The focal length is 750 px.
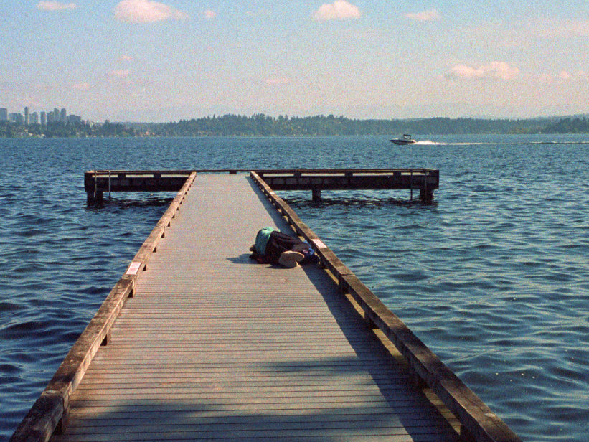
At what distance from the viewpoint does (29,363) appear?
9719 millimetres

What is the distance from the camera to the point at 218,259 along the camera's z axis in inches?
526

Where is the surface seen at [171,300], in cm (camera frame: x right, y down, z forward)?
(-171, 109, 1020)

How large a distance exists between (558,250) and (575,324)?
8.23 meters

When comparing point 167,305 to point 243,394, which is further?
point 167,305

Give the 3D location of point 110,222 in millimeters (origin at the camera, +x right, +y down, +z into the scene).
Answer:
(-6579, 44, 26135)

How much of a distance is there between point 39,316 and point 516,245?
13.3 m

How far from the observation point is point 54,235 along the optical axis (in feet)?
73.1

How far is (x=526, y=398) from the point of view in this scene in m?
8.72

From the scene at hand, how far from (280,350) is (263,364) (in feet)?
1.74

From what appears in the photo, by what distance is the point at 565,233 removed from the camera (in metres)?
23.2

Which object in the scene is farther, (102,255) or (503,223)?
(503,223)

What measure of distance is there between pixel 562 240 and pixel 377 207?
1073 centimetres

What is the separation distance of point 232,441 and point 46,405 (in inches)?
55.3

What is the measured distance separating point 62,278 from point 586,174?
49908 mm

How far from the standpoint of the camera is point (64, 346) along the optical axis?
10.6 metres

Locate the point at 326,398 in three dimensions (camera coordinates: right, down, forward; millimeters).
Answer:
(264, 1526, 6513)

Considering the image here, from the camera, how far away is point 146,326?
8.80 meters

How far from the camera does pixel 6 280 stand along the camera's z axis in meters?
15.1

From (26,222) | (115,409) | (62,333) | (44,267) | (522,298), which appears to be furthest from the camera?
(26,222)

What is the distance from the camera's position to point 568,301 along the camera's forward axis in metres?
13.7

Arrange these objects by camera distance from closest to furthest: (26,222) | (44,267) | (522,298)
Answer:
(522,298) < (44,267) < (26,222)

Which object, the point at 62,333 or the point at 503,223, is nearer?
the point at 62,333
